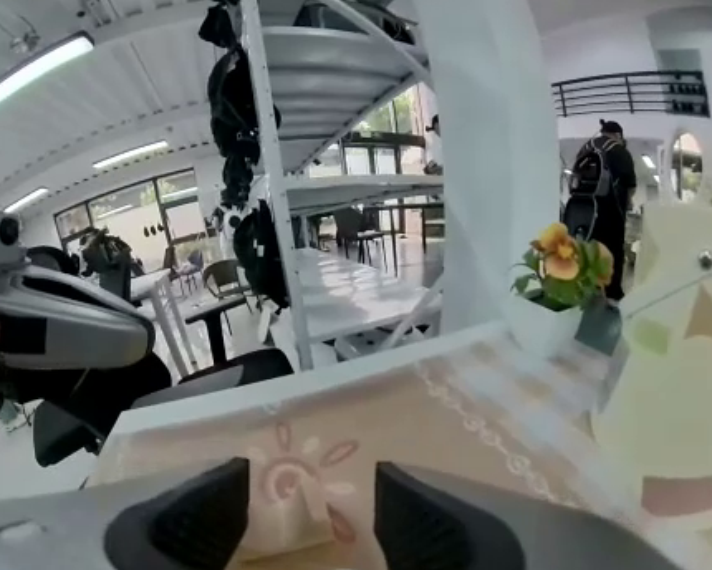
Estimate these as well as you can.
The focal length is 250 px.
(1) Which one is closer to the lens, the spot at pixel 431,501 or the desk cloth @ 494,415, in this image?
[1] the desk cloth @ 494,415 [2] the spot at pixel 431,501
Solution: 2
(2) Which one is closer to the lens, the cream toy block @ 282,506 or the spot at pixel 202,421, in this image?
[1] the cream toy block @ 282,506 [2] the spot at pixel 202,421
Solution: 1
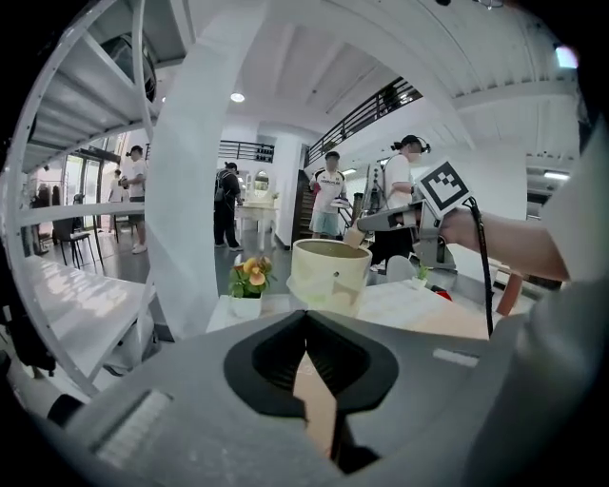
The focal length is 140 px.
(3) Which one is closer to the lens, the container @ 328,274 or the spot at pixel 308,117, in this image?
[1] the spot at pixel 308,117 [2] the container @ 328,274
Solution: 2
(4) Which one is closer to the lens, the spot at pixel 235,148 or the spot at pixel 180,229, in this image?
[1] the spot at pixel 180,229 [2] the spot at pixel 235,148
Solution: 1
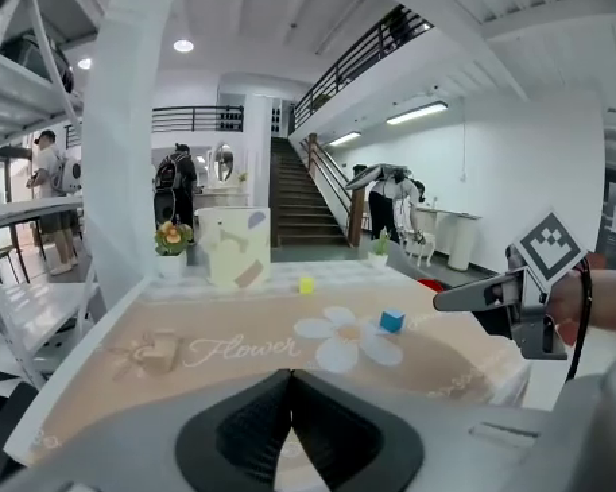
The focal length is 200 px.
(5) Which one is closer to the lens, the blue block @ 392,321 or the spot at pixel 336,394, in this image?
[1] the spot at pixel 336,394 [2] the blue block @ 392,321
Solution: 1
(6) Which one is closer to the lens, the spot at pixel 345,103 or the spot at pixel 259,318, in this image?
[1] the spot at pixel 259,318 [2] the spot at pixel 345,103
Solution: 1
